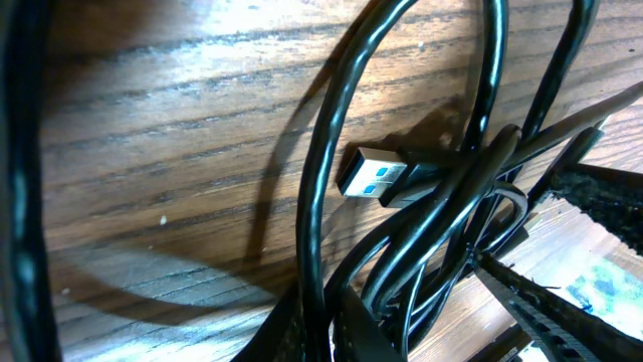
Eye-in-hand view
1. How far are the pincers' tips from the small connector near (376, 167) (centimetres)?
4.4 cm
